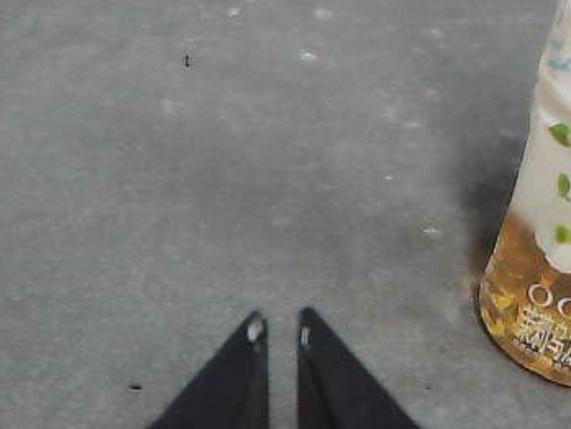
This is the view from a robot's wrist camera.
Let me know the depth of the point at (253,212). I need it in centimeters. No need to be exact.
Roughly 34 cm from the viewpoint.
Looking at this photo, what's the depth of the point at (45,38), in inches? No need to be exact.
Its depth is about 18 in.
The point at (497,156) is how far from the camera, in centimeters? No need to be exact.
Close to 39 cm.
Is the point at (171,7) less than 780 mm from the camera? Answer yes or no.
Yes.
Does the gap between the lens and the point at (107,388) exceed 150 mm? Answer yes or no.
Yes.
